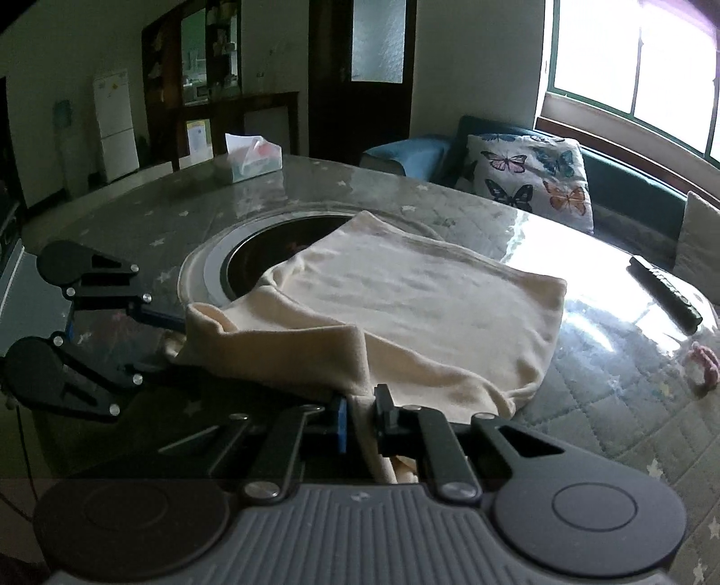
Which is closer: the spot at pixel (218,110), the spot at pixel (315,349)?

spot at pixel (315,349)

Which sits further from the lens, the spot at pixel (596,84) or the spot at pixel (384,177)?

spot at pixel (596,84)

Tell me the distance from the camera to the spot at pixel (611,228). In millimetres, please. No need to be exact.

1354

